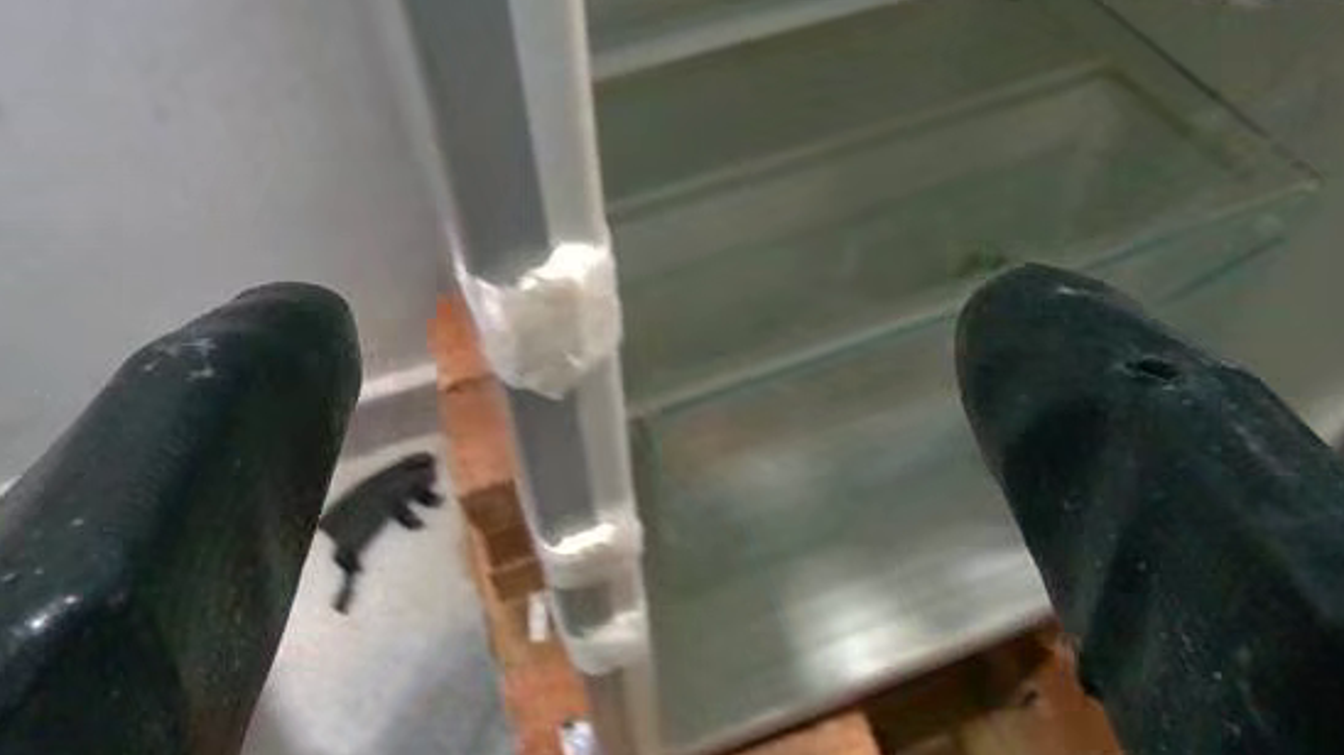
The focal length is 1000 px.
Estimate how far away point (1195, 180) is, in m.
0.516
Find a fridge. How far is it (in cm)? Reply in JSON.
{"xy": [781, 506], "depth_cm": 57.5}
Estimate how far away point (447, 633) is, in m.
0.839
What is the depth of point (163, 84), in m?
0.652
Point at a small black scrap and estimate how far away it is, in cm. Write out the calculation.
Location: (405, 486)
Endpoints: (336, 562), (430, 456)
Size in pixels = sqrt((430 - 336)^2 + (562 - 456)^2) = 142 px
Actual size ≈ 12.6 cm
Depth = focal length * actual size / size in pixels = 1000 * 12.6 / 142 = 88.7 cm
